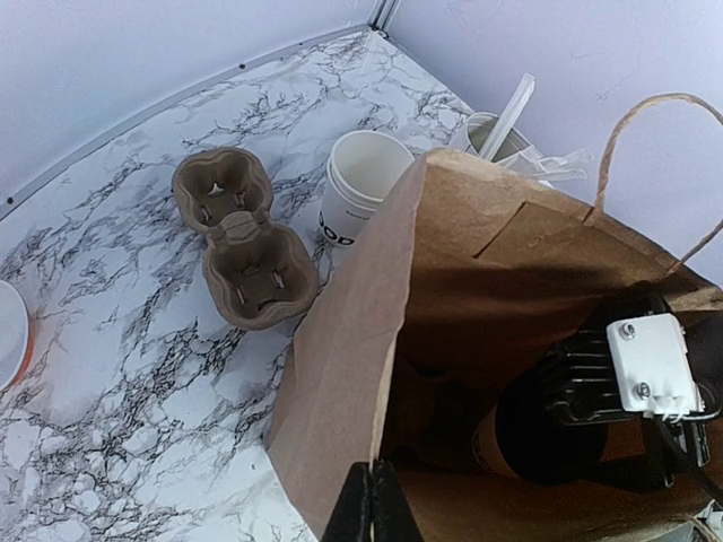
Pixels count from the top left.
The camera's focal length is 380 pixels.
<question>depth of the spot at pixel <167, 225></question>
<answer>394 millimeters.</answer>
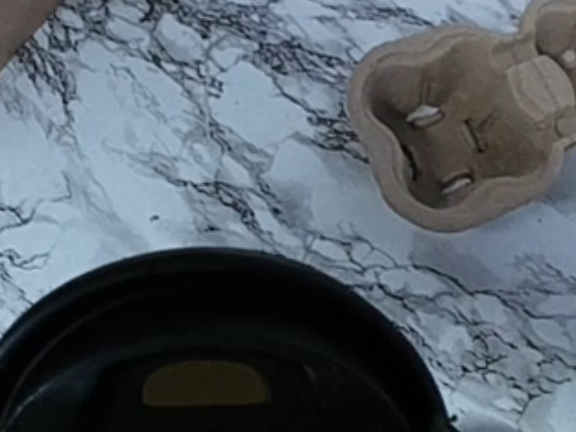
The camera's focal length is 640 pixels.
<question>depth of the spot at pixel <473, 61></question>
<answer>339 millimeters.</answer>
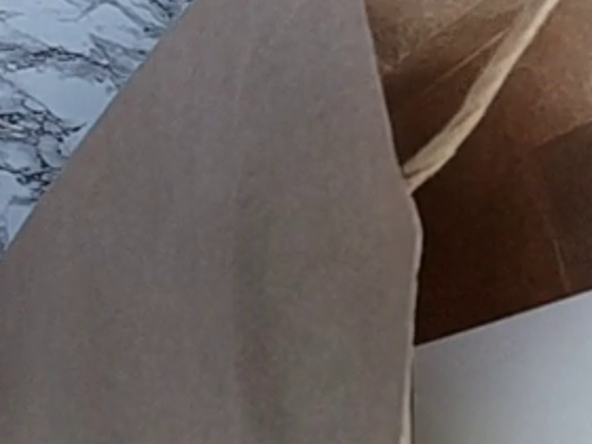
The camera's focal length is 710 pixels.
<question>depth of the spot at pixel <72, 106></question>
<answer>436 millimeters.</answer>
